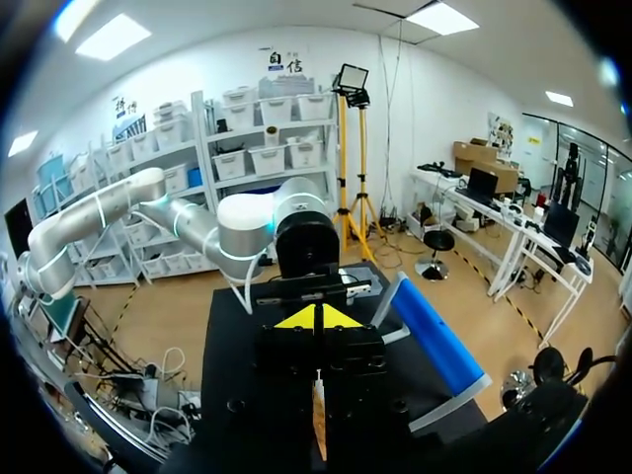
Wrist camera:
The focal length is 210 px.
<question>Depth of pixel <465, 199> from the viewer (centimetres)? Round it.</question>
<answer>158</answer>
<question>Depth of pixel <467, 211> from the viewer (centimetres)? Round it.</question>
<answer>239</answer>
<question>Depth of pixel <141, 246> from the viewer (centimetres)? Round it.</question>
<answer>163</answer>
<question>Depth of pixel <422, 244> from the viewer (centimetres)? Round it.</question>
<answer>230</answer>
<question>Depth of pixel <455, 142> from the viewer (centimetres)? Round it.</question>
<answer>247</answer>
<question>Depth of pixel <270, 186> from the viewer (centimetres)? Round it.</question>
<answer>230</answer>
